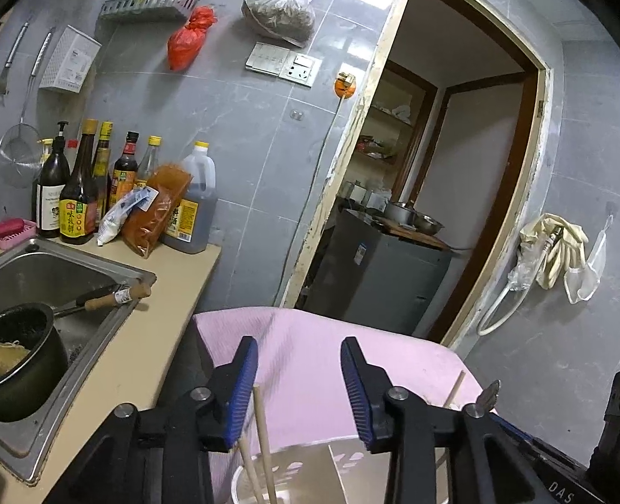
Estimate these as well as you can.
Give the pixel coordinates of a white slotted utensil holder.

299,458

